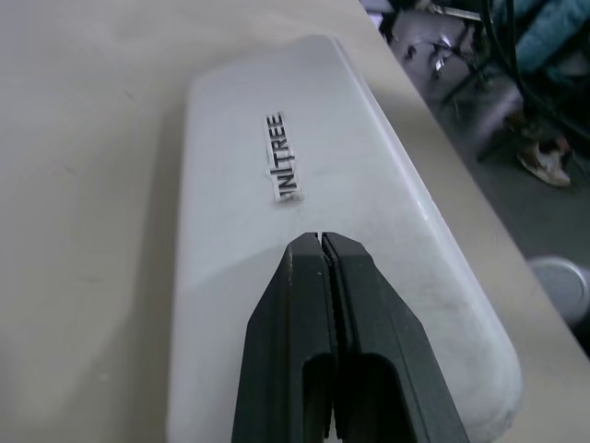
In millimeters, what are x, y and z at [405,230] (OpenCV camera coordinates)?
(32, 2, 104)

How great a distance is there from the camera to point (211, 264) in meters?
0.114

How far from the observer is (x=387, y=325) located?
0.065m

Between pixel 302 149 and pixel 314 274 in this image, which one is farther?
pixel 302 149

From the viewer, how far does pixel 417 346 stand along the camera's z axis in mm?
63

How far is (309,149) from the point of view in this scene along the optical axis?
0.131 meters

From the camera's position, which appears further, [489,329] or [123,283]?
[123,283]

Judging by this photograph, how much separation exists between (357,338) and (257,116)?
110 mm

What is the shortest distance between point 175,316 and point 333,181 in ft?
0.217

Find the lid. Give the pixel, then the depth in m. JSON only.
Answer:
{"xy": [241, 138], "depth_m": 0.143}

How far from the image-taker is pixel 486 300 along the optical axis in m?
0.092

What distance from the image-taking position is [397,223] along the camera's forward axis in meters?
0.106

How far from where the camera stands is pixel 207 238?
12.1 cm

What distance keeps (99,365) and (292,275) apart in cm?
8.3

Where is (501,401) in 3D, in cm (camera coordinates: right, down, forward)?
(4.6, 3.9, 7.9)

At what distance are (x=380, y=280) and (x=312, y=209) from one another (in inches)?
1.84

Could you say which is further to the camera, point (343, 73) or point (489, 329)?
point (343, 73)

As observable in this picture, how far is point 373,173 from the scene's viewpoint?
0.389ft
